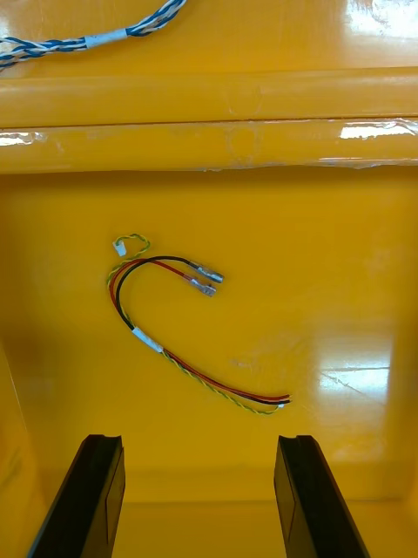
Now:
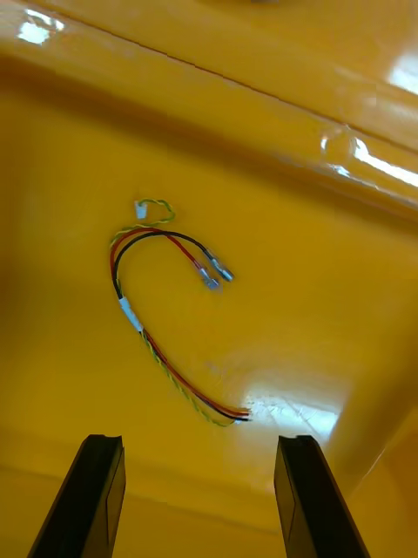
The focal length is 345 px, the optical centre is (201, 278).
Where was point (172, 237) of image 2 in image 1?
[157, 261]
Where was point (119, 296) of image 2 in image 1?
[131, 328]
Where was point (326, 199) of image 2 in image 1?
[281, 177]
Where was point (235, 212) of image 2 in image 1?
[203, 219]
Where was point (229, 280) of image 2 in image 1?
[220, 281]
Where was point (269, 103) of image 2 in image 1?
[168, 130]
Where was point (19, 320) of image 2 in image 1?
[57, 375]
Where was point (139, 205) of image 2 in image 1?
[117, 244]
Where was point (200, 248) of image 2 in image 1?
[184, 262]
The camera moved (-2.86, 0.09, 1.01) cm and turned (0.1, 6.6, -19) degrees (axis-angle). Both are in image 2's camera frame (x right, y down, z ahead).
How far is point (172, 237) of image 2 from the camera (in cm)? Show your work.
In image 1: (157, 261)
Lens distortion: small
With the camera's turn undone = (157, 261) rotated by (-0.1, -6.6, 19) degrees = (125, 241)
Disparity in x = 125 - 172 = -47 px
Pixels from centre = 125 - 201 = -76 px
Depth = (focal length · move right - pixels from centre · move ahead) / disparity = (345 · (-2.86) - (-76) · 1.01) / (-47) = (-986.7 - (-76.76)) / (-47) = -909.94 / (-47) = 19.4 cm
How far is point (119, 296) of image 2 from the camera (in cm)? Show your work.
In image 1: (131, 328)
Lens distortion: small
With the camera's turn undone = (131, 328) rotated by (-0.1, -6.6, 19) degrees = (76, 297)
Disparity in x = 76 - 119 = -43 px
Pixels from centre = 76 - 201 = -125 px
Depth = (focal length · move right - pixels from centre · move ahead) / disparity = (345 · (-2.86) - (-125) · 1.01) / (-43) = (-986.7 - (-126.25)) / (-43) = -860.45 / (-43) = 20.0 cm
